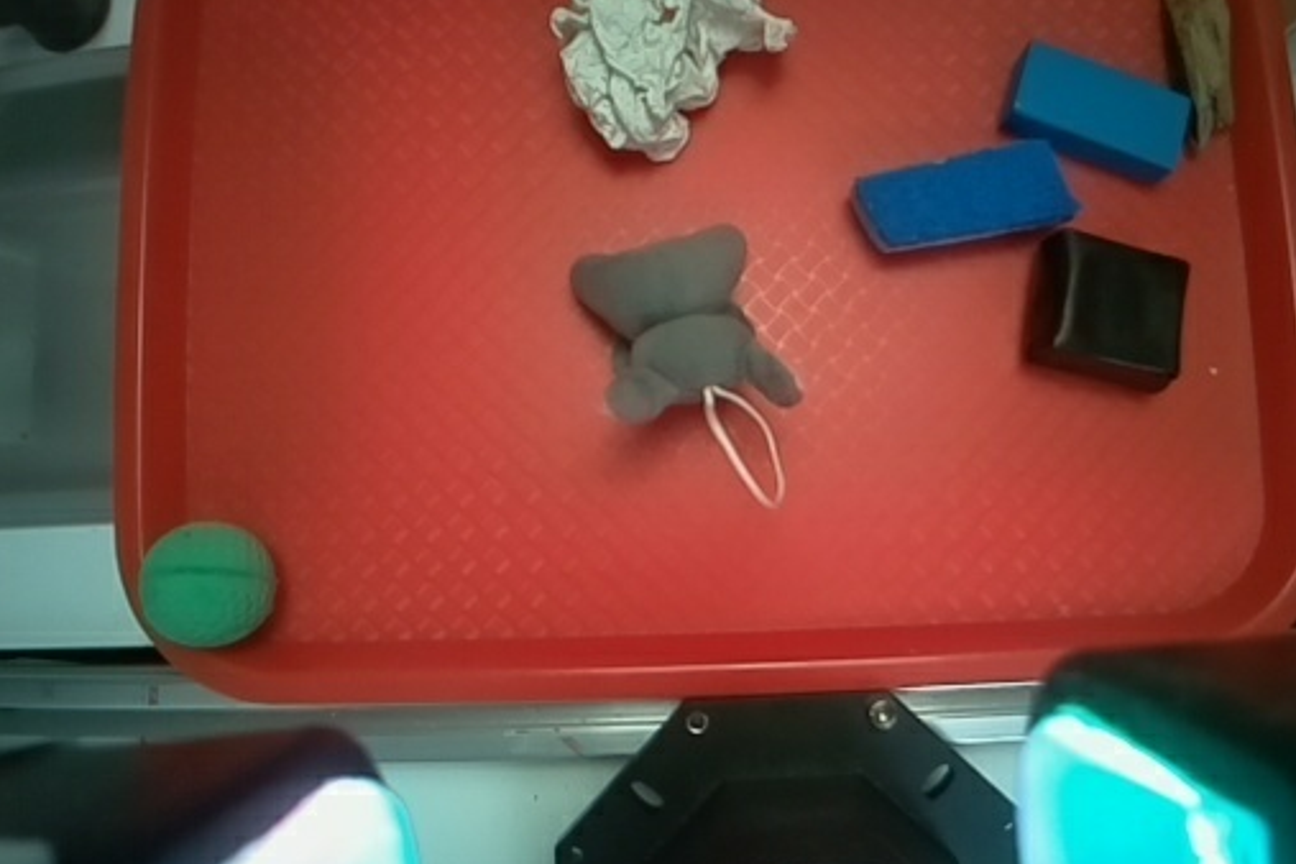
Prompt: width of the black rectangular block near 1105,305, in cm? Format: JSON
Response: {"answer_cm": 4.9}

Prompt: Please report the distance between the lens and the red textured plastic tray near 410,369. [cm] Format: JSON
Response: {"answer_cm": 27.6}

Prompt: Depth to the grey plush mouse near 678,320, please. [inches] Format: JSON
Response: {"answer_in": 10.0}

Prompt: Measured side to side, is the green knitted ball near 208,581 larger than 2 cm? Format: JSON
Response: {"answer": true}

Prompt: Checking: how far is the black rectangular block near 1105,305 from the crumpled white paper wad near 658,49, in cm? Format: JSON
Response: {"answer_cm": 16.8}

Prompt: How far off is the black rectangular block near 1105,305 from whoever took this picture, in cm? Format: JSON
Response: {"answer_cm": 26.3}

